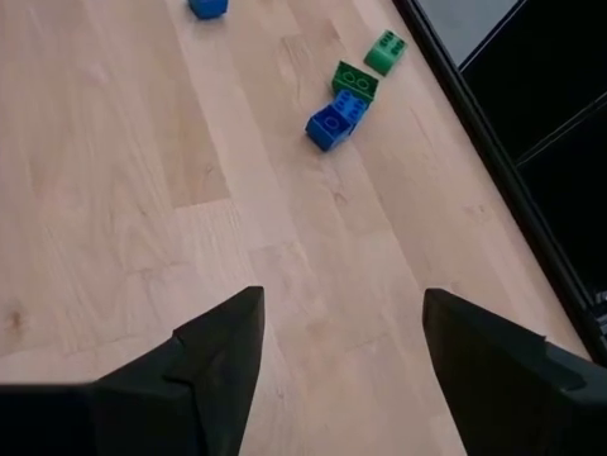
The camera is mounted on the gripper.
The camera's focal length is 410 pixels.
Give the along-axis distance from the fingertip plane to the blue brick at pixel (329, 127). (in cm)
30.1 cm in the pointing direction.
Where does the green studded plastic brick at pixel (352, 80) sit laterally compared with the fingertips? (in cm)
Just about 3.2 cm to the right.
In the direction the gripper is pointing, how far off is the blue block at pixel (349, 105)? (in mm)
It's 335 mm.
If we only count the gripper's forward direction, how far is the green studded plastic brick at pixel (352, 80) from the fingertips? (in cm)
Roughly 36.1 cm ahead of the tips.
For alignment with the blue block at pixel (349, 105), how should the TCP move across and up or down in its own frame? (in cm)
Go 2.8 cm to the right and 2.9 cm up.
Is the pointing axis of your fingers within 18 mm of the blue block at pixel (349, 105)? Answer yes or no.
no
